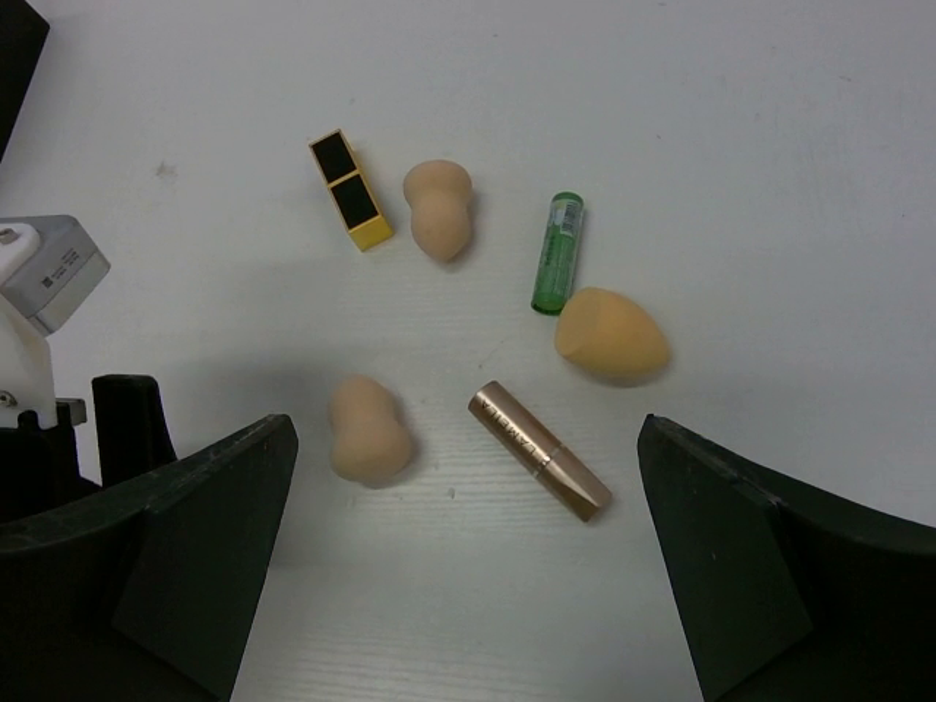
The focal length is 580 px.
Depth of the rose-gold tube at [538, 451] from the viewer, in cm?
26.8 cm
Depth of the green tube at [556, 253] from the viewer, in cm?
30.2 cm
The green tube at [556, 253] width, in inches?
0.8 in
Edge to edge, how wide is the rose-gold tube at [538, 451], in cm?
2.0 cm
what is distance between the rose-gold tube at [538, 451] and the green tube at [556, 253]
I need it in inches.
4.1 in
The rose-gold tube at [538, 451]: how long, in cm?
7.9 cm
